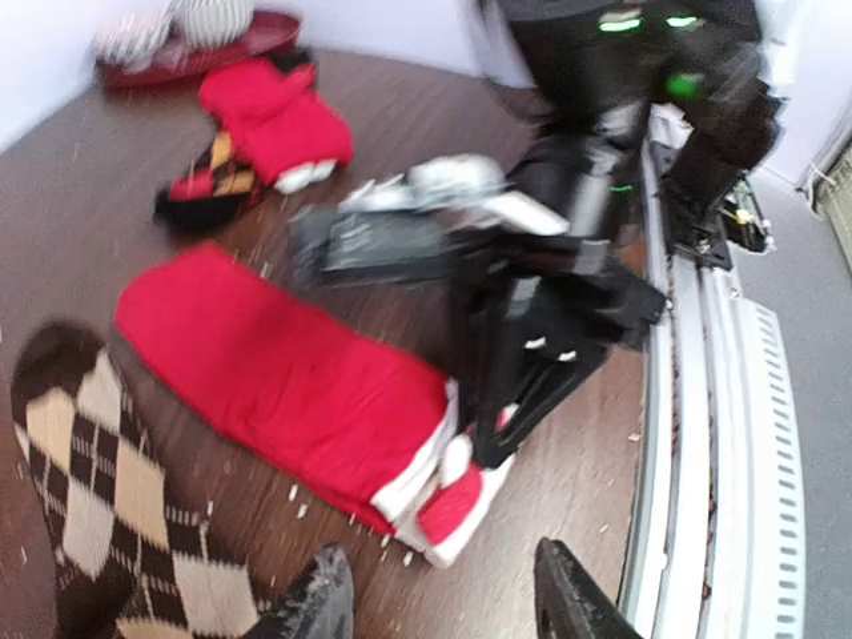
I can touch the argyle sock at (143, 573) with my fingertips by moving 13.1 cm to the left, 7.1 cm down and 2.5 cm forward.
